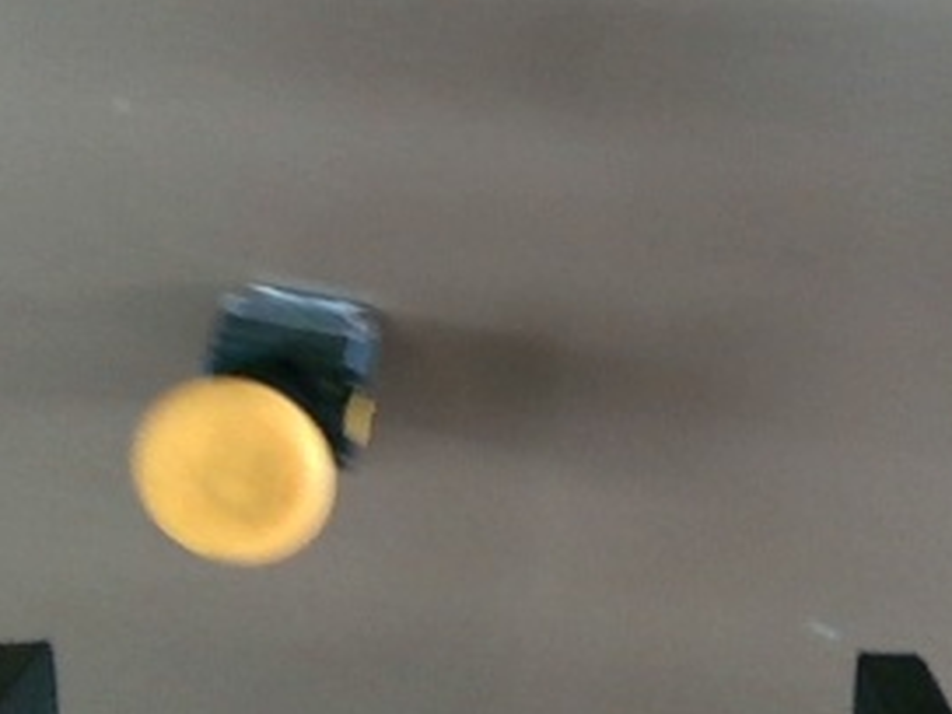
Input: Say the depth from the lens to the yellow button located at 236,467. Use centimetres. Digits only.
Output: 27.2
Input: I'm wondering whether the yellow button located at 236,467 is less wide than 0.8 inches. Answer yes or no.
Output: no
